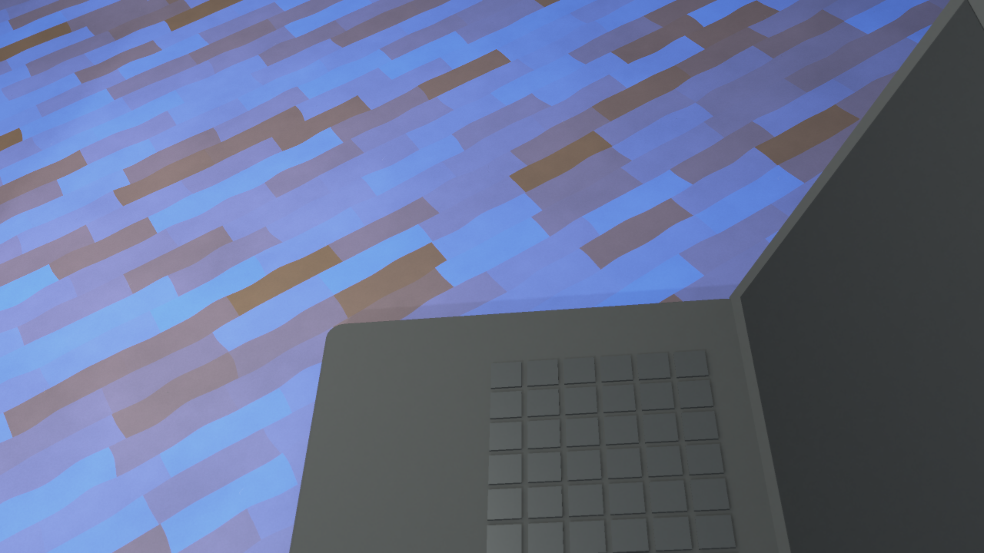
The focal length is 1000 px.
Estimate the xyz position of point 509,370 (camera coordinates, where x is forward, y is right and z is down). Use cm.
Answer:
(52.6, 0.9, 4.9)

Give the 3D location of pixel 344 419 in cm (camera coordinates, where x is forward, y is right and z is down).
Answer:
(51.9, -7.6, 7.4)

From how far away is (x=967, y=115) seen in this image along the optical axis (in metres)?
0.38

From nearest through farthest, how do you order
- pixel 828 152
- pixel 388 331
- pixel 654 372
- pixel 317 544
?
pixel 317 544 < pixel 654 372 < pixel 388 331 < pixel 828 152

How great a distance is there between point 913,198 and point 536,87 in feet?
1.16

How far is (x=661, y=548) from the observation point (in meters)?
0.45

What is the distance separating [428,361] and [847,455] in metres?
0.22

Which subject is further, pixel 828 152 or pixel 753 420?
pixel 828 152

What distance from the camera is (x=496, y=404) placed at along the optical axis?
0.51 metres

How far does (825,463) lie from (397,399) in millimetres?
215

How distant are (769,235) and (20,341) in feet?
1.48

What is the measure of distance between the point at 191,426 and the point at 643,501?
247mm

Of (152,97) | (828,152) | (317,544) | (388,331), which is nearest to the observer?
(317,544)

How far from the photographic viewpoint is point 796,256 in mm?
482

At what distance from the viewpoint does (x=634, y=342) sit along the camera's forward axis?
0.53m

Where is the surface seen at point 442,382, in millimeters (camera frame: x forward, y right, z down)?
(527, -26, 55)

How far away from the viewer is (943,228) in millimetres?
379

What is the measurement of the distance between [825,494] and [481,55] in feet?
1.45

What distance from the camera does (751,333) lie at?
1.669 ft

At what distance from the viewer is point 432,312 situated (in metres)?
0.58

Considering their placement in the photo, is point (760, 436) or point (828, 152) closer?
point (760, 436)

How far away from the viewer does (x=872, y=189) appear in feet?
1.42

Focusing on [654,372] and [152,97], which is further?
[152,97]
